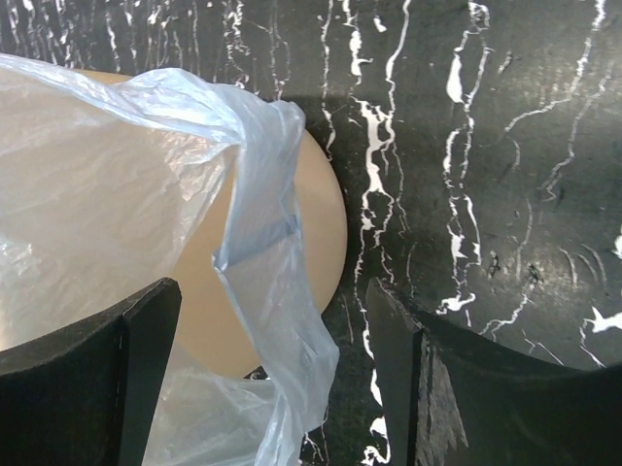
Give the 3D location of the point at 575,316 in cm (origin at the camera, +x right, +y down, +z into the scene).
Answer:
(14.9, 4.8, 24.3)

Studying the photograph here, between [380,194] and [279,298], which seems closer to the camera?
[279,298]

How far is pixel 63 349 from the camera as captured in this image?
3.12 inches

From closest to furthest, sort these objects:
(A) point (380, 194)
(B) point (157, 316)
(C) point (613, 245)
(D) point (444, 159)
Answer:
(B) point (157, 316) → (C) point (613, 245) → (D) point (444, 159) → (A) point (380, 194)

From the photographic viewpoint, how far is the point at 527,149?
24.1 centimetres

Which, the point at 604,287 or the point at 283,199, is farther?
the point at 604,287

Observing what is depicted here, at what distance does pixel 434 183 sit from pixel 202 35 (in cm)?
24.6

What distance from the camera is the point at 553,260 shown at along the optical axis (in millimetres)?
244

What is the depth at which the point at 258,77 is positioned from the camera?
0.343 meters

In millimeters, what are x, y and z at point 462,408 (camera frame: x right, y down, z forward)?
(25, 29, 71)

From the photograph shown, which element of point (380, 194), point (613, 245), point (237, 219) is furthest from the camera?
point (380, 194)

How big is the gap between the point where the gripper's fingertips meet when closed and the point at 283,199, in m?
0.038

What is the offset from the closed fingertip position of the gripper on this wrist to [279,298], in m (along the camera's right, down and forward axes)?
(0.002, 0.007, 0.020)

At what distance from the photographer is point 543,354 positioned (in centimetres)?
25.6

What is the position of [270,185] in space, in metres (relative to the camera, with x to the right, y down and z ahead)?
(-0.016, -0.018, 0.160)

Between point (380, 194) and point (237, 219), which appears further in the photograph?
point (380, 194)

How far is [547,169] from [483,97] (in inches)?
2.14

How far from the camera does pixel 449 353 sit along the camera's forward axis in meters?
0.081

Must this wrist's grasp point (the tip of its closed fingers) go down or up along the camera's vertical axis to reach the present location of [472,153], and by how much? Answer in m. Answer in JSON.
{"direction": "up", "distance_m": 0.067}

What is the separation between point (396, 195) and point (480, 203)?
5.5 cm

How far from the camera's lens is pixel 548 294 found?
248 mm

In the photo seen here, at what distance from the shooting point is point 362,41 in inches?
11.19

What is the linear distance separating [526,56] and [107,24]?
1.393 ft

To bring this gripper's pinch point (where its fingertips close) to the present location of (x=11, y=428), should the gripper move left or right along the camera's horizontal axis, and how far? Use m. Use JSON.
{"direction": "left", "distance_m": 0.028}

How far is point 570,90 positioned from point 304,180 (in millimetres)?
159

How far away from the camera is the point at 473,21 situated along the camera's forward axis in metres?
0.243

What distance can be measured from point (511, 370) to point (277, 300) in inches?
4.30
